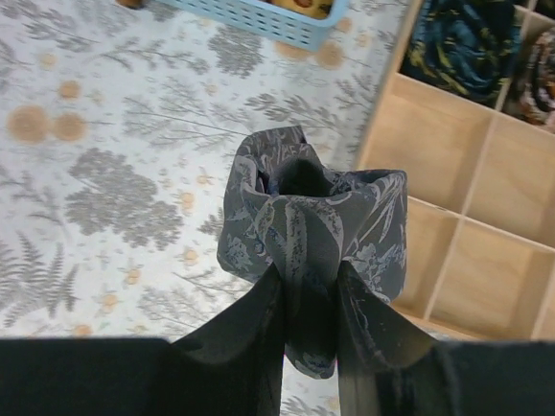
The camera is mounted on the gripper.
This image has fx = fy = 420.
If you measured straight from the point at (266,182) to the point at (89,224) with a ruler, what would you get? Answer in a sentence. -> The distance is about 354 millimetres.
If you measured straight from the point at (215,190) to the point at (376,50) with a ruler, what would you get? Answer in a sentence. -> The distance is about 232 millimetres.
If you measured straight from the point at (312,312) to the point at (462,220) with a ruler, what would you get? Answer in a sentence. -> The distance is about 321 millimetres.
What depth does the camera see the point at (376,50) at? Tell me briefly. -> About 447 millimetres from the camera.
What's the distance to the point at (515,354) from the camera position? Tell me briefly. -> Estimated at 31 millimetres.
